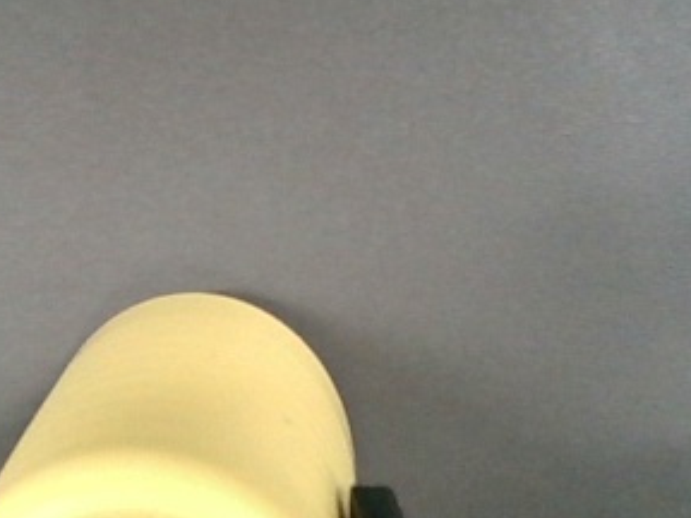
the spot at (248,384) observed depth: 0.166 meters
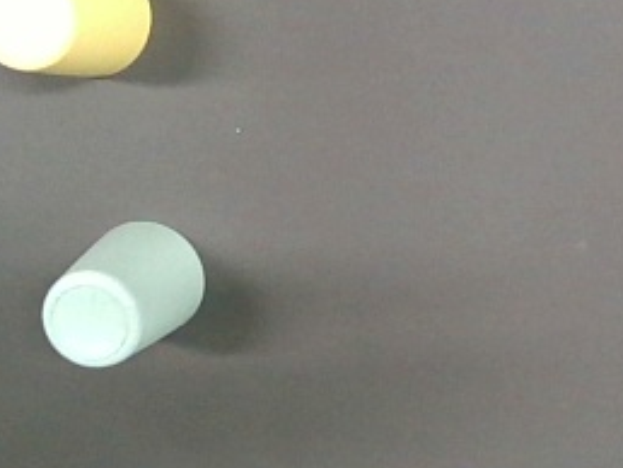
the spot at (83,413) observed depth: 0.655 meters
